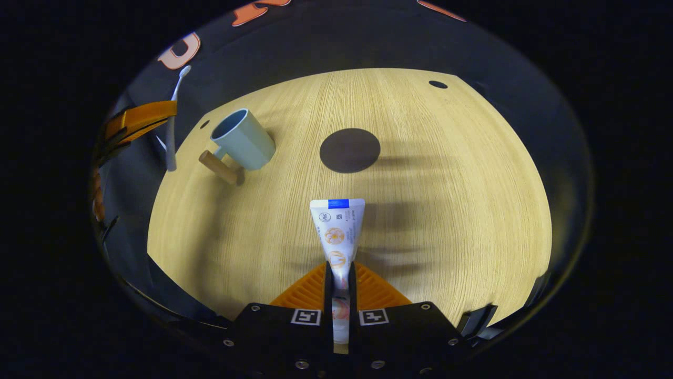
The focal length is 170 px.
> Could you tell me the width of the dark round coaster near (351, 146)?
8.3 cm
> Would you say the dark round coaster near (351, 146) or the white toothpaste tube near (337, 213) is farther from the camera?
the dark round coaster
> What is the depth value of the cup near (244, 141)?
18.8 cm
